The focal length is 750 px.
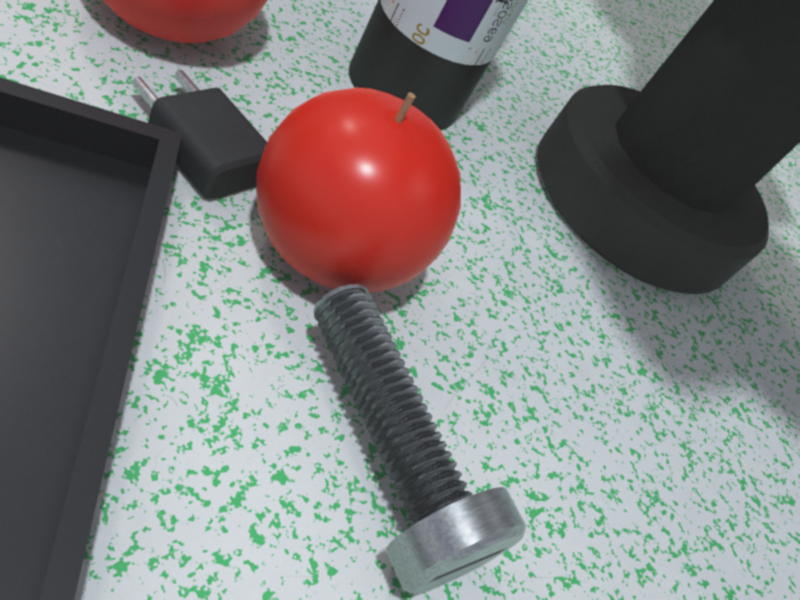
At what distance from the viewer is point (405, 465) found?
212mm

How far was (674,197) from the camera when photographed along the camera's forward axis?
1.152 ft

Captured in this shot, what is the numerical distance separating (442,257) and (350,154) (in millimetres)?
93

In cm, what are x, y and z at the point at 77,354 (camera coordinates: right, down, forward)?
(-9.1, 1.5, 21.1)

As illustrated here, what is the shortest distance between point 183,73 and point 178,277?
0.313 ft

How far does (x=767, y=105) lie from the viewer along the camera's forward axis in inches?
12.30

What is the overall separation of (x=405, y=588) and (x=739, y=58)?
0.821 feet

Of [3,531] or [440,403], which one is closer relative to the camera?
[3,531]

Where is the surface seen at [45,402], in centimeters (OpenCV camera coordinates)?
(-9.4, 2.7, 19.9)

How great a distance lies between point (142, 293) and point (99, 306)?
18mm

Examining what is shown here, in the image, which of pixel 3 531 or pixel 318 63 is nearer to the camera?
pixel 3 531

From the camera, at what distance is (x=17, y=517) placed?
179mm

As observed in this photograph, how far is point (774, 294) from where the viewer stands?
16.09 inches

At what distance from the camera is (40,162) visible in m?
0.247

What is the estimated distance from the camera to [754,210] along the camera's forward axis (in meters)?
0.380

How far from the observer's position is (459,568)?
205 millimetres

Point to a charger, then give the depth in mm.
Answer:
(208, 136), 268 mm

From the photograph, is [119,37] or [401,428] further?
[119,37]
